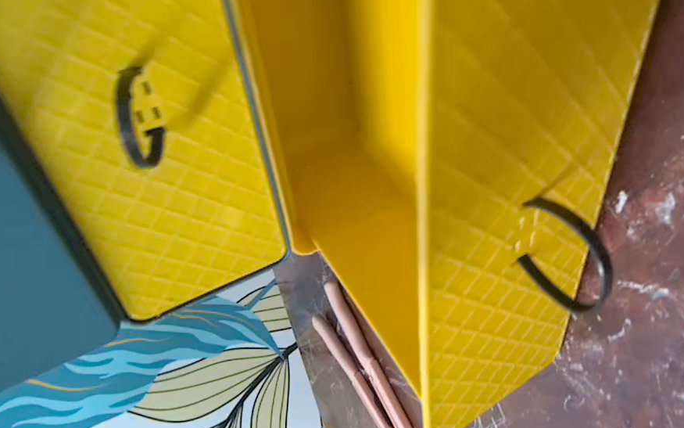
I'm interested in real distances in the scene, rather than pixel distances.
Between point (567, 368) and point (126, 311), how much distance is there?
0.190 m

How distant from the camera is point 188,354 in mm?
786

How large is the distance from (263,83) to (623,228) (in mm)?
144

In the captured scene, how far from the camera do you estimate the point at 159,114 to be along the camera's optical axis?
0.215 metres

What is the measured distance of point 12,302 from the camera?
22.9cm

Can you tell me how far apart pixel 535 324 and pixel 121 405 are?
27.08 inches

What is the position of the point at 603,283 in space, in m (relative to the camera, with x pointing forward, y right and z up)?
(0.172, 0.093, -0.023)

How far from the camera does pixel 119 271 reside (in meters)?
0.243

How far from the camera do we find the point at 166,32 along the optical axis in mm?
201

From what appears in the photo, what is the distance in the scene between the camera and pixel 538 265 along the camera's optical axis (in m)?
0.157

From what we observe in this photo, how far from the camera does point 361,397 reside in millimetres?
492

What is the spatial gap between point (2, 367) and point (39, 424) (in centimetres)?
56.6

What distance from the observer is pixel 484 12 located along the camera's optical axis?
9.8 cm

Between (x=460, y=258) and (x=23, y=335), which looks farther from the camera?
(x=23, y=335)

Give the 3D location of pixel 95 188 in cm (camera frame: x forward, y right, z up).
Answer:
(22.0, -8.2, 0.8)

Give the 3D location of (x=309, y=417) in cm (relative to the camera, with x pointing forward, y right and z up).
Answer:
(80.4, -4.0, -27.7)

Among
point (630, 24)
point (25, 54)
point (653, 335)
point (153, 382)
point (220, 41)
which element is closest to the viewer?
point (630, 24)

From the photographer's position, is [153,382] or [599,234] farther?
[153,382]

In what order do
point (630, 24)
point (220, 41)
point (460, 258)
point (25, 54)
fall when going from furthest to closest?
point (220, 41)
point (25, 54)
point (460, 258)
point (630, 24)

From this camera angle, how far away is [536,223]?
14.5 cm

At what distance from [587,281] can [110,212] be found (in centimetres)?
18.1

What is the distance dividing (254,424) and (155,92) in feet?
2.156

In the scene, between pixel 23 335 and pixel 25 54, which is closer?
pixel 25 54
